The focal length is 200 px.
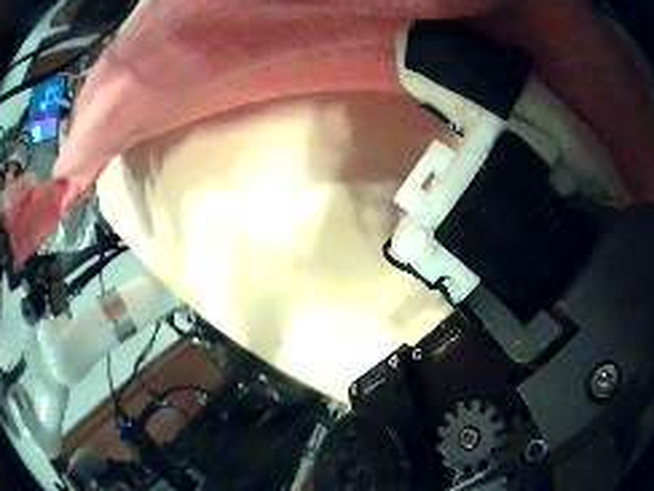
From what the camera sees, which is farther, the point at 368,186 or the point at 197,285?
the point at 197,285

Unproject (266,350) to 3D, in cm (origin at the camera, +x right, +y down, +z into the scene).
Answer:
(-7.3, 12.7, 22.2)

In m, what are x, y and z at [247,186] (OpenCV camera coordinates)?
(-0.062, -0.046, 0.150)

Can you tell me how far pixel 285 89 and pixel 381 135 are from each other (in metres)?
0.07

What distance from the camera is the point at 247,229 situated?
0.16 metres

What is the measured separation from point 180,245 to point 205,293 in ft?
0.22

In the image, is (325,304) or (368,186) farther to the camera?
(325,304)

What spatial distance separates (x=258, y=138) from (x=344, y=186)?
0.241 ft

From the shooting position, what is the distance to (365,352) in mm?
164

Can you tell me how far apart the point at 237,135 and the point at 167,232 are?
6.97 inches

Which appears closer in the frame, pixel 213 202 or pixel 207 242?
pixel 213 202

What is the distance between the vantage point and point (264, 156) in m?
0.14

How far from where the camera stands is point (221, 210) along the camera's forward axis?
17.0cm

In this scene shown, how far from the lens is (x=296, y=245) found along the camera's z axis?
0.15 m

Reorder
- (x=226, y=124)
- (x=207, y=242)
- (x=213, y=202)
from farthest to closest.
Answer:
1. (x=207, y=242)
2. (x=213, y=202)
3. (x=226, y=124)

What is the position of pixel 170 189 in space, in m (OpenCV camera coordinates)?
(-0.180, -0.066, 0.191)

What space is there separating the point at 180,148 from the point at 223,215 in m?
0.09

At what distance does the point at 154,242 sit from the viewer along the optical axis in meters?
0.25

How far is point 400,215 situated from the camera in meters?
0.12

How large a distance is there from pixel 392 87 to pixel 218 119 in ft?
0.45

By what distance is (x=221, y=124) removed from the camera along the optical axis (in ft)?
0.46

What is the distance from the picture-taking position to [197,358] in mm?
1332

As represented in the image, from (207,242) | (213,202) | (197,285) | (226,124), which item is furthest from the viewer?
(197,285)
